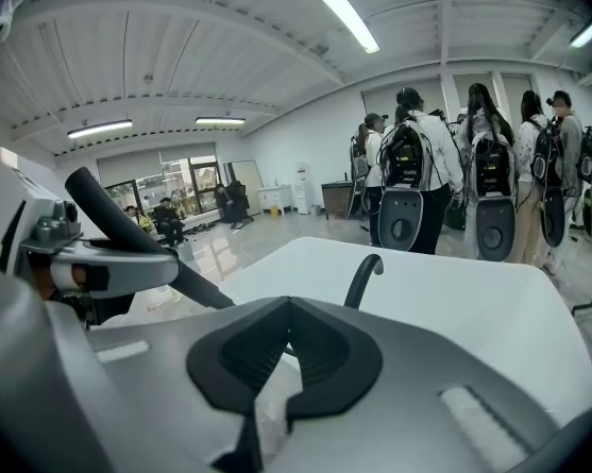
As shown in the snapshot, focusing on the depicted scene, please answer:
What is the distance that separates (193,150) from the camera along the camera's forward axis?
11.619 ft

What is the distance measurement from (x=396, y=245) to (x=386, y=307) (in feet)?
2.09

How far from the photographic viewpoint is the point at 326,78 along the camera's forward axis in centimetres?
213.5

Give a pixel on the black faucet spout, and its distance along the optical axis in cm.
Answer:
(364, 276), 24.3 cm

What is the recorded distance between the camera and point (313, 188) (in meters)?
3.71

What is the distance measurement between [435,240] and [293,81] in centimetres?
329.1

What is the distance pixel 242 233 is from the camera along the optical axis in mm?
3205

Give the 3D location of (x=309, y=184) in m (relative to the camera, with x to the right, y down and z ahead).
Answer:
(0.338, -1.246, 3.700)

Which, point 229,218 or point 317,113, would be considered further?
point 229,218

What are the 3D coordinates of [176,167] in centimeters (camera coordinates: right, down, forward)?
(-312.0, -174.2, 334.1)

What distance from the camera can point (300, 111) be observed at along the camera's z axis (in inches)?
120.35

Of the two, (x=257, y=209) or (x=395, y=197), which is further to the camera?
(x=257, y=209)

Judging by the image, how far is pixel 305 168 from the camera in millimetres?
3581

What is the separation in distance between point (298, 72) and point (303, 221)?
9.261ft

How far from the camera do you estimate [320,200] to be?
370.5cm

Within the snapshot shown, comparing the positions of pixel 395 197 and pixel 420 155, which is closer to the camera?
pixel 420 155

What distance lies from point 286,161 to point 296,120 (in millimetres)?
1031

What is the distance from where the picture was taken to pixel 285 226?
10.516 feet
